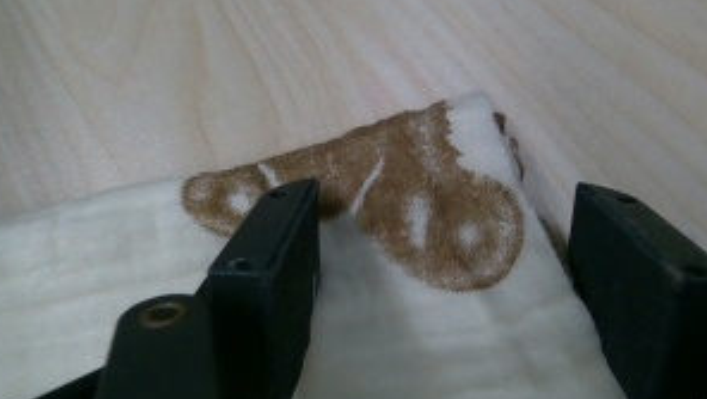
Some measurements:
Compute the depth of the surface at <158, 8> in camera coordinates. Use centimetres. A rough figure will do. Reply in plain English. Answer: The surface at <158, 8> is at a depth of 14 centimetres.
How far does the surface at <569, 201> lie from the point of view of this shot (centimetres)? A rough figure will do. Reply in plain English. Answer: The distance between the lens and the surface at <569, 201> is 11 centimetres.
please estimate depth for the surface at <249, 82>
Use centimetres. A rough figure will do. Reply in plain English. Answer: Relative to the camera, the surface at <249, 82> sits at a depth of 13 centimetres.
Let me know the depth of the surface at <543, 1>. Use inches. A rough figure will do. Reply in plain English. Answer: The surface at <543, 1> is at a depth of 5 inches.
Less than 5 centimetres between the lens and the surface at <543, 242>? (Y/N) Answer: N.
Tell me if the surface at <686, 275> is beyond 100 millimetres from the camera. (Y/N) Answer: N.
